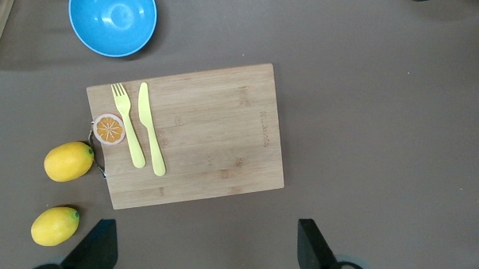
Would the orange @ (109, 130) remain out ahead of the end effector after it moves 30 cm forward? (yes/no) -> yes
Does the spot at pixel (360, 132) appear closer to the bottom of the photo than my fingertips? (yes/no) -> no
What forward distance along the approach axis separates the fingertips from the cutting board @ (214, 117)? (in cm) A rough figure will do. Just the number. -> 39
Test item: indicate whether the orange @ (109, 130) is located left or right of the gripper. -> left
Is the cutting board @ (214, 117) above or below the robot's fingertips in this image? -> above
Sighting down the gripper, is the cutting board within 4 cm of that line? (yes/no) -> yes
